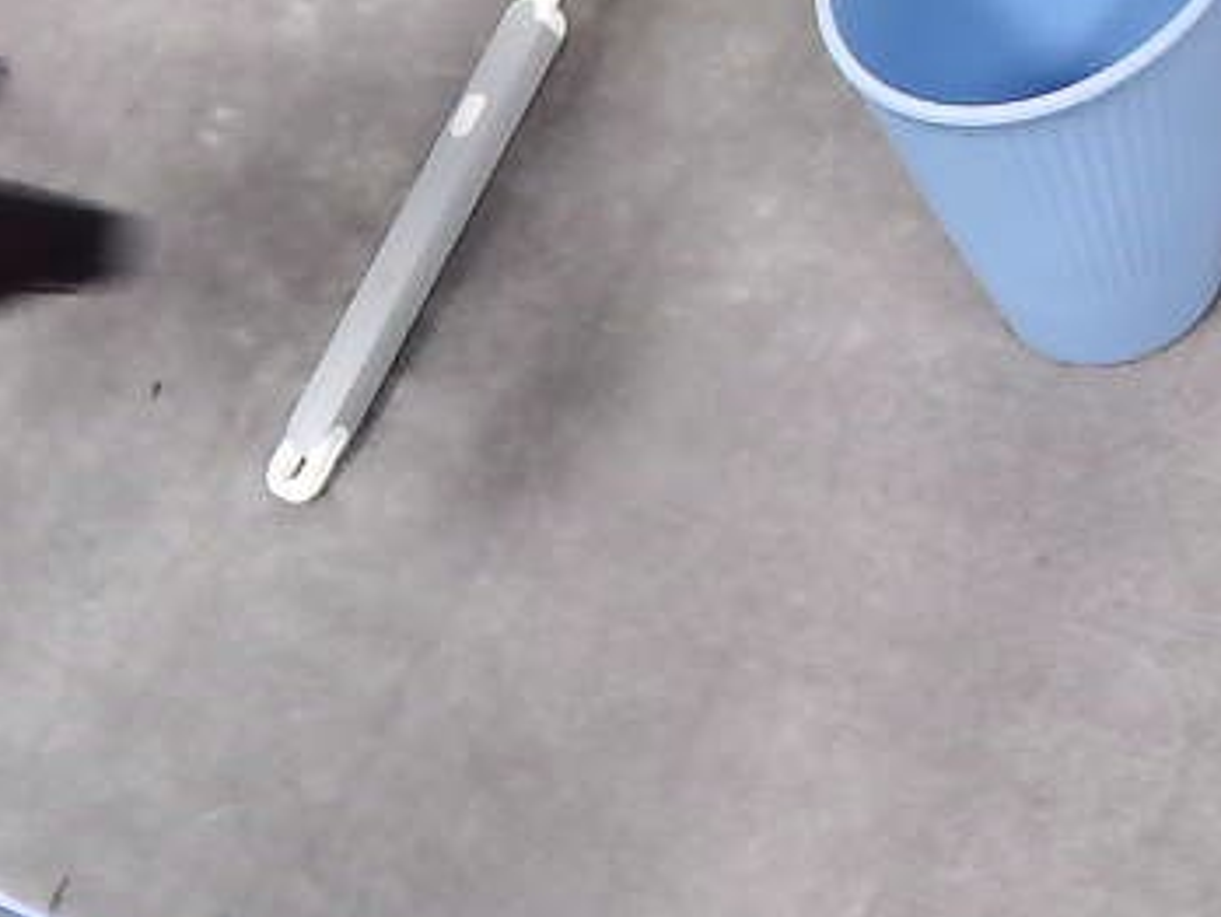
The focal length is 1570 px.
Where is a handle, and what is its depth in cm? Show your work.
Position in the image: (432, 222)
Endpoints: (284, 498), (547, 0)
Apparent size = sqrt((547 - 284)**2 + (498 - 0)**2) = 563 px
True size ~ 16.4 cm
Distance from the camera = focal length * true size / apparent size = 1570 * 16.4 / 563 = 45.7 cm
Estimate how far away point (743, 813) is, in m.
0.37
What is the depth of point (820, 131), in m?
0.43
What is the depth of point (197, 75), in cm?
53.0
